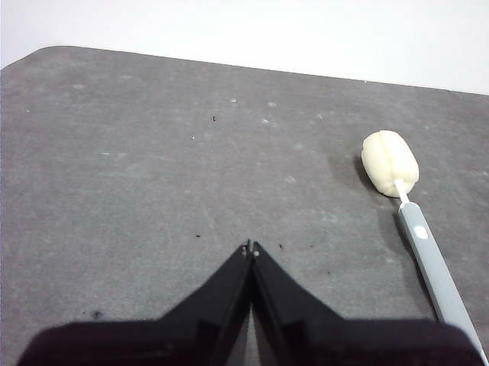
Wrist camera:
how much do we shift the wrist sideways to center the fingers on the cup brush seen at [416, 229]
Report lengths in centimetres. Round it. 15 cm right
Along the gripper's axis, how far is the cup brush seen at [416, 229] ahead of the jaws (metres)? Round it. about 0.17 m
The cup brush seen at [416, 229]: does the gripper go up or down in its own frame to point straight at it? down
